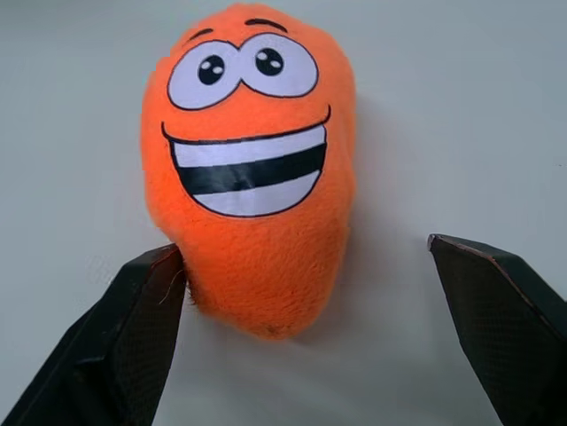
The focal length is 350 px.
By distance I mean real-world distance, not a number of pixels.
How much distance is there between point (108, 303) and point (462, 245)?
0.080m

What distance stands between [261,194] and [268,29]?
0.051 meters

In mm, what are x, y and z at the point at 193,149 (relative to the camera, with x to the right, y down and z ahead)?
(-22, -17, 92)

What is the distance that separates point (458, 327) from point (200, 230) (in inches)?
2.74

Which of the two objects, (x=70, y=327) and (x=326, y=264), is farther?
(x=326, y=264)

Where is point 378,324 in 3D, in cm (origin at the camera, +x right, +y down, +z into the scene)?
(3.0, 3.3, 10.4)

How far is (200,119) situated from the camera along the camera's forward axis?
0.303ft

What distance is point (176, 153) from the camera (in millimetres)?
93

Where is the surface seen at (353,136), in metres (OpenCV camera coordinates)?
(0.024, -0.025, 0.112)

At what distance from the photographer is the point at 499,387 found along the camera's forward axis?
7.1 centimetres

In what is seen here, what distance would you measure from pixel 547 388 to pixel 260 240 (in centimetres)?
6.2

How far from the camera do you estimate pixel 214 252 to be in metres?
0.087

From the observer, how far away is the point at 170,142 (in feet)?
0.309

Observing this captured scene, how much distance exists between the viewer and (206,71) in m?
0.097

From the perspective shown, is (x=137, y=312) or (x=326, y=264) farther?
(x=326, y=264)

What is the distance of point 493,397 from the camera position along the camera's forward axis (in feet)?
0.241

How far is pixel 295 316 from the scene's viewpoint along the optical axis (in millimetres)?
90

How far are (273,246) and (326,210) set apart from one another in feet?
0.055

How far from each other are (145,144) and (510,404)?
4.19 inches

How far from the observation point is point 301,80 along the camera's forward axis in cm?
9.7
